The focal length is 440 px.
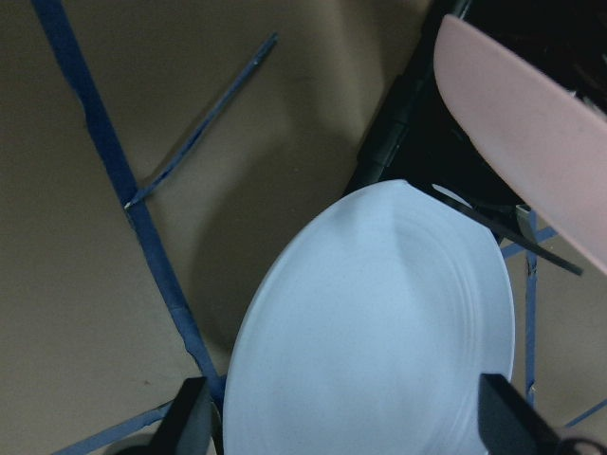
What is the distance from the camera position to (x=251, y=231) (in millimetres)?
234

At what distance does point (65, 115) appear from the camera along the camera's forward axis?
18.4cm

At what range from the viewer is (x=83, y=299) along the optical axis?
21.2cm

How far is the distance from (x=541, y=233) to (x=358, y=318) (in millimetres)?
165

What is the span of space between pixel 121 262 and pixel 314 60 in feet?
0.447

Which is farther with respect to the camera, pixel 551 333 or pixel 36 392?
pixel 551 333

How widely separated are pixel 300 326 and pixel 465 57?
15.3cm

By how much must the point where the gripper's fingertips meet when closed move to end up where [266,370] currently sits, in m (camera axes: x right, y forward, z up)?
(-0.034, 0.072, -0.017)

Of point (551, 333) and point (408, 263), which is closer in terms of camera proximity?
point (408, 263)

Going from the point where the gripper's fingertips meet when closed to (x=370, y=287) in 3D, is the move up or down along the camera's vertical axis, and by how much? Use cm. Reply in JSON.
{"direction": "up", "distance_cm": 2.4}

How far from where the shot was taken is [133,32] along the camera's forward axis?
0.183 m

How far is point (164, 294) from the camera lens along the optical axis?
0.227 metres

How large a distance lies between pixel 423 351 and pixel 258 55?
0.659 ft

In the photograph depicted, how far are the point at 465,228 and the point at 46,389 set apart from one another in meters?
0.239

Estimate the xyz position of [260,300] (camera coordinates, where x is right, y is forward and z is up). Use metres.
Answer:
(-0.022, 0.207, -0.034)

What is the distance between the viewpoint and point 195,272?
230 mm

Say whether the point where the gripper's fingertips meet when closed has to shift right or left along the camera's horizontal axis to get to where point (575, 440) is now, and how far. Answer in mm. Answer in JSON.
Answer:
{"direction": "right", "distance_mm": 52}

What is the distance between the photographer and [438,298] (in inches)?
10.68

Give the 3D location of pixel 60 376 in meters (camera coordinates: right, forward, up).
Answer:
(-0.124, 0.221, -0.074)

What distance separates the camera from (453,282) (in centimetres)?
26.9

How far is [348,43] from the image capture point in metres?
0.220

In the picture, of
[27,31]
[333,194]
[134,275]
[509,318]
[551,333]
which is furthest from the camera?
[551,333]

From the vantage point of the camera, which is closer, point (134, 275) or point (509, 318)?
point (134, 275)

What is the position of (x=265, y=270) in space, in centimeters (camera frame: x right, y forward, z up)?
(-2.3, 24.5, -2.3)

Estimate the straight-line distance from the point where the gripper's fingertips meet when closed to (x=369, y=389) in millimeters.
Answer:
122

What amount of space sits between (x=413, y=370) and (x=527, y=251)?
0.129 m

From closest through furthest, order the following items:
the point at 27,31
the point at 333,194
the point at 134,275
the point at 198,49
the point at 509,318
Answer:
the point at 27,31 → the point at 198,49 → the point at 134,275 → the point at 333,194 → the point at 509,318
